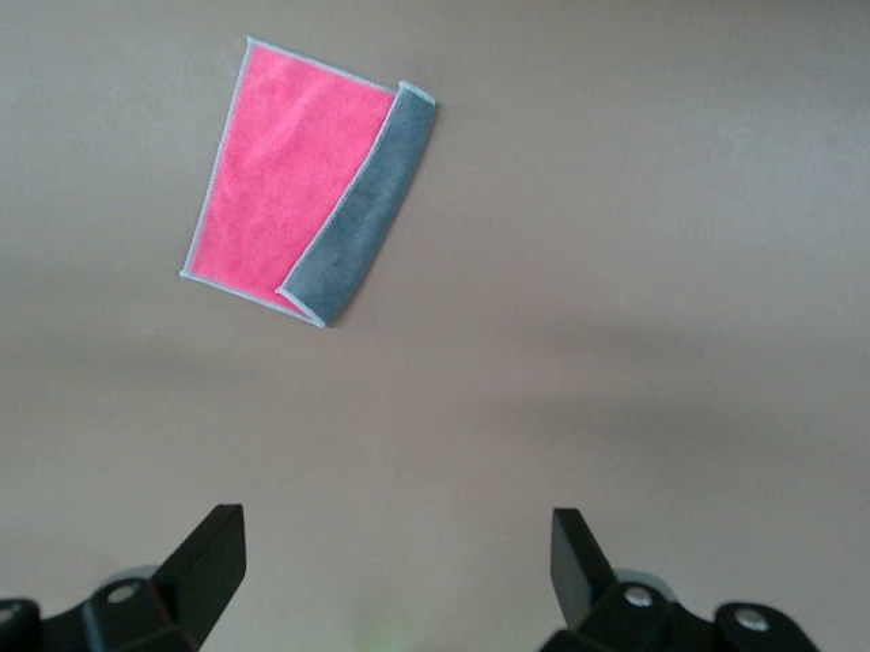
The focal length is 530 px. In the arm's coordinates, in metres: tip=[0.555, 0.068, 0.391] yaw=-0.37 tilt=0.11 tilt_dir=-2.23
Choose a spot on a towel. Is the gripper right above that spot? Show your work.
Towel: at (321, 143)
Spot straight below the gripper: (435, 304)
Gap right in the picture ≈ -0.108 m
Gap up in the picture ≈ 0.161 m
Picture right, in the arm's axes = (cos(yaw), sin(yaw)) = (cos(-0.37), sin(-0.37)) = (0.932, -0.362)
Picture up, in the arm's axes = (-sin(yaw), cos(yaw)) = (0.362, 0.932)
Move = gap right · picture right + gap up · picture up = -0.108 · (0.932, -0.362) + 0.161 · (0.362, 0.932) = (-0.042, 0.189) m
New position = tip + move = (0.555, 0.068) + (-0.042, 0.189) = (0.513, 0.257) m
Length of the move = √((-0.042)² + 0.189²) = 0.194 m
Lined up (within 0.02 m)? 0.194 ≥ 0.02, so no
